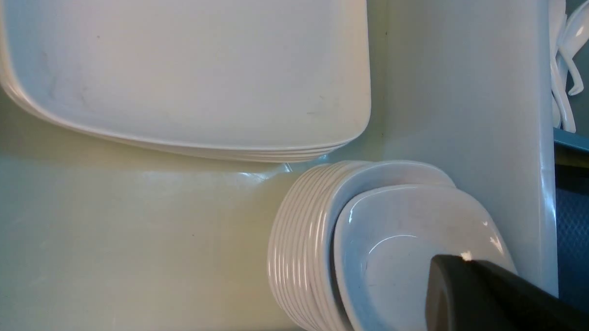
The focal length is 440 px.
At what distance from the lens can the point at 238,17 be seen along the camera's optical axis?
0.306 metres

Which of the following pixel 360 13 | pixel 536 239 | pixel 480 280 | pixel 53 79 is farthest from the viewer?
pixel 360 13

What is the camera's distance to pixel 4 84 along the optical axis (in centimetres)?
22.6

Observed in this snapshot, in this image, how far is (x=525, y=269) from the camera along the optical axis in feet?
0.953

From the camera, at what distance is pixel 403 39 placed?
407 mm

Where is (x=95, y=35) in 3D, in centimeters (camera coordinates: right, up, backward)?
(-11.5, 7.5, -25.8)

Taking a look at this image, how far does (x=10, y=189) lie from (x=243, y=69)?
0.160 m

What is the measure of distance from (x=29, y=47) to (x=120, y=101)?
0.051 m

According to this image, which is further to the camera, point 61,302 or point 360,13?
point 360,13

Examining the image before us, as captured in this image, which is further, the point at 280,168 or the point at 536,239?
the point at 280,168

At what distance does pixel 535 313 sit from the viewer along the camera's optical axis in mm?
86

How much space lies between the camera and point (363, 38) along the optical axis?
0.341 metres

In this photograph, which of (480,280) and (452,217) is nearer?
(480,280)

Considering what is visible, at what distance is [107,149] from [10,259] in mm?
86

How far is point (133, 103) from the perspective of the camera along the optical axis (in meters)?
0.261

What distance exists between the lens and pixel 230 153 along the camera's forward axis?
0.287 meters

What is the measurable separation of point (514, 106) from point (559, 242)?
308 millimetres

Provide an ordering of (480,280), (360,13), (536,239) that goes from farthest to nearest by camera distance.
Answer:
(360,13) → (536,239) → (480,280)

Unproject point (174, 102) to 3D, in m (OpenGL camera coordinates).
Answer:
(-0.074, 0.039, -0.274)

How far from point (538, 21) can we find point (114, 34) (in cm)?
27.6

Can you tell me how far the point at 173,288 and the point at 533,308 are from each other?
0.849 feet

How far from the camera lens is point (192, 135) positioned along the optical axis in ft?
0.899

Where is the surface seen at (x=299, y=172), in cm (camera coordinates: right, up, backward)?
(0.4, -0.5, -36.4)
